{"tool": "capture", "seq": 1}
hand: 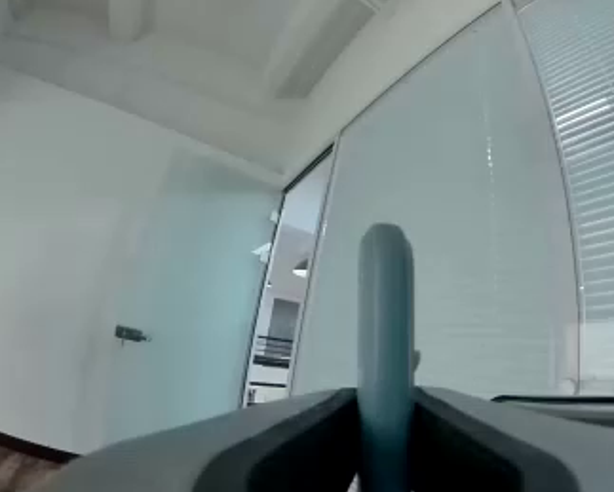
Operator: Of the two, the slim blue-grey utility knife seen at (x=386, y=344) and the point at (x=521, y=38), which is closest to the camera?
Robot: It's the slim blue-grey utility knife seen at (x=386, y=344).
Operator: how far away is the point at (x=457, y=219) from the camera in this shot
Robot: The depth is 0.70 meters.
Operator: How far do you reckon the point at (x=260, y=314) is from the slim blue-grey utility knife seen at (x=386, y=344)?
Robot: roughly 2.26 meters
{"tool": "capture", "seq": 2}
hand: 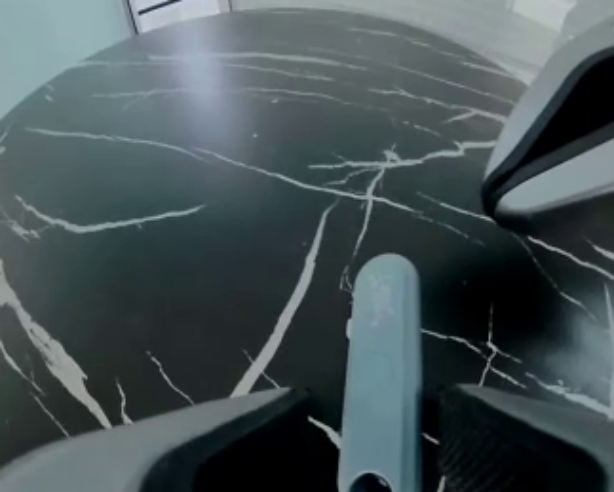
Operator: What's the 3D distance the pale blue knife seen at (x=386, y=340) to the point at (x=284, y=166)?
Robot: I'd say 0.14 meters.
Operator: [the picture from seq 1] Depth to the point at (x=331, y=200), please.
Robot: I'd estimate 1.49 meters.
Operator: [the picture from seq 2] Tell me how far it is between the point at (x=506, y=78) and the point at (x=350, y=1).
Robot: Roughly 0.34 meters in a straight line.
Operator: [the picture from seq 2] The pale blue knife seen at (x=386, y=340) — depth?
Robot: Estimated at 0.10 meters.
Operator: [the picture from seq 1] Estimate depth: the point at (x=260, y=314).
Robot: 2.27 meters.
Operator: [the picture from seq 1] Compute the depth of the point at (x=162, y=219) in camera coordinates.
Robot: Roughly 2.09 meters.
